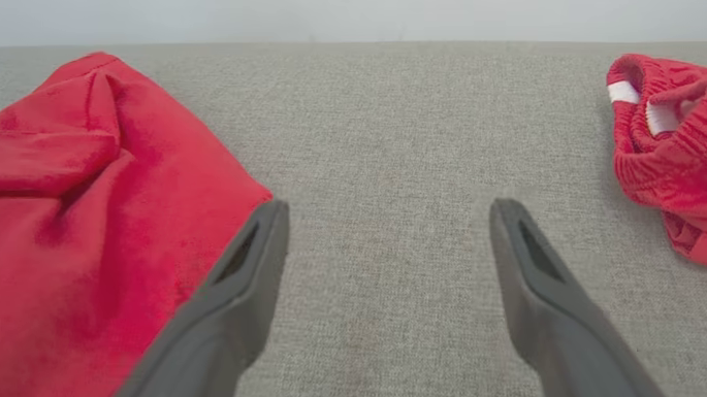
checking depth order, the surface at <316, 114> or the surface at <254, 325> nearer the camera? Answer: The surface at <254, 325>
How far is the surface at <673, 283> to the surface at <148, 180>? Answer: About 9.1 in
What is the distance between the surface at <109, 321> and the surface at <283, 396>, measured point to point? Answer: About 2.8 in
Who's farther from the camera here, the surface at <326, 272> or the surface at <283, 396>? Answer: The surface at <326, 272>
